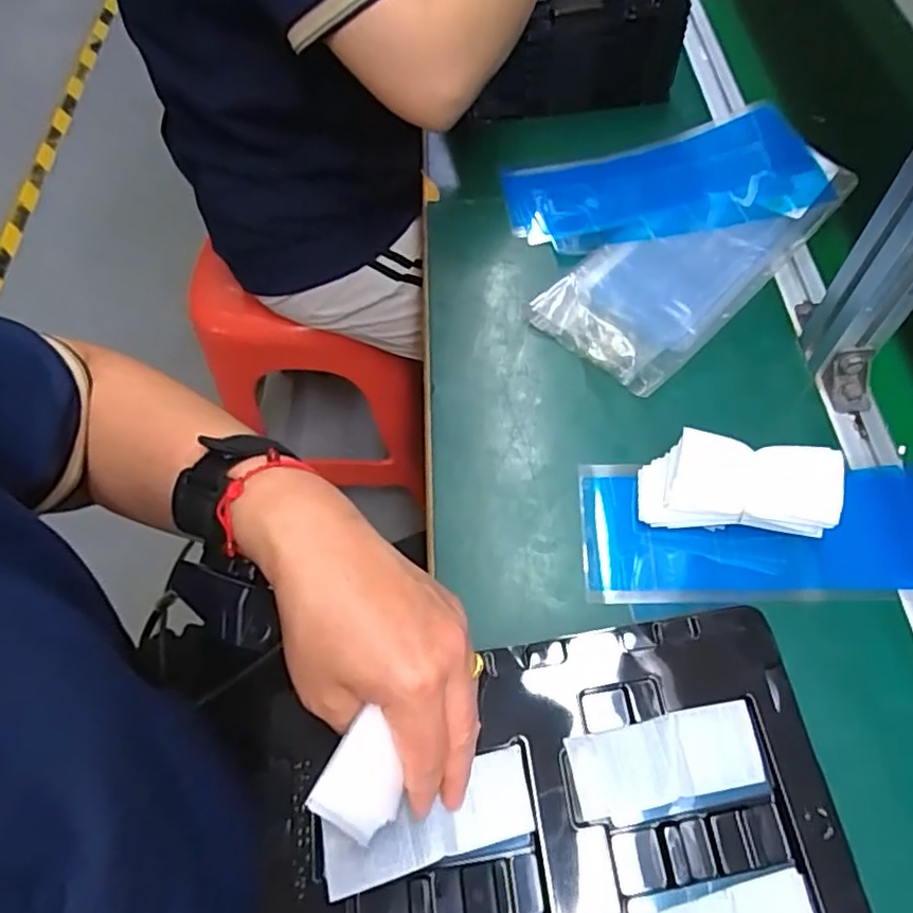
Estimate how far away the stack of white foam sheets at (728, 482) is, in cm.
40.8
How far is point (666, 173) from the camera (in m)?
0.573
